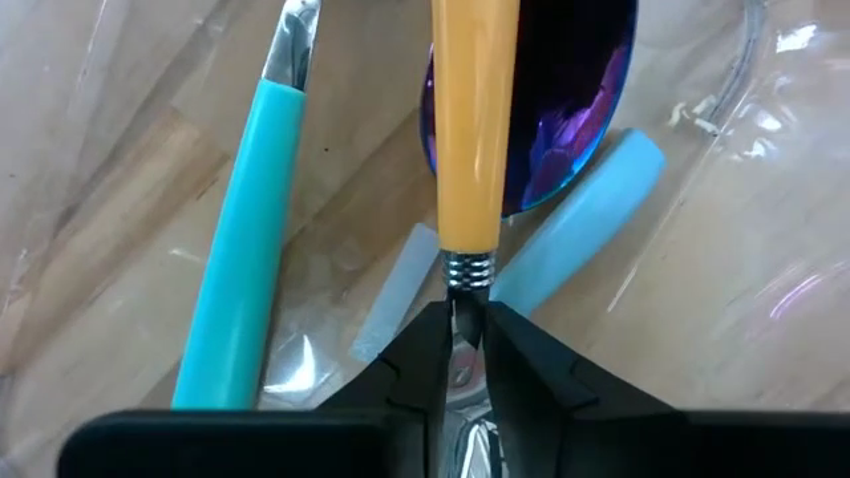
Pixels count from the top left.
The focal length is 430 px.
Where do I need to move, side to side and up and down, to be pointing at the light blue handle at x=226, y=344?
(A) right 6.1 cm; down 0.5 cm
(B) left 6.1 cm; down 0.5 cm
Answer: (B)
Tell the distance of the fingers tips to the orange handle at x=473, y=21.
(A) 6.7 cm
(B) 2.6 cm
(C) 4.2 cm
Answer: (A)
